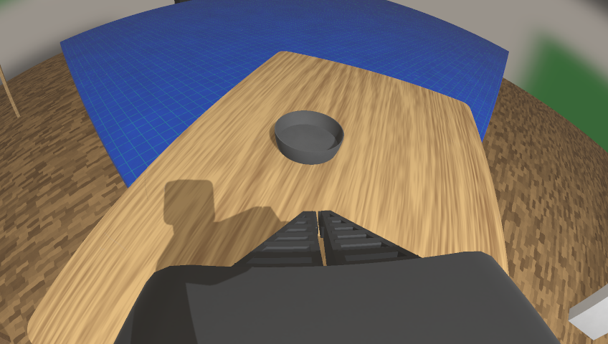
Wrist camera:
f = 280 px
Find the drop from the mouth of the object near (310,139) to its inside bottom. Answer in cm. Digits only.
2

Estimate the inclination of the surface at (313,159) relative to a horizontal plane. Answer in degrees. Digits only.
79

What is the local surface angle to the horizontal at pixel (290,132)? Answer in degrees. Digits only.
0

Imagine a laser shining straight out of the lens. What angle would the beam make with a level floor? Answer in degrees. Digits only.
45

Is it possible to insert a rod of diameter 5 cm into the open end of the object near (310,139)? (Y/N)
Y

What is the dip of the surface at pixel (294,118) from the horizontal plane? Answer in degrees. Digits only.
80

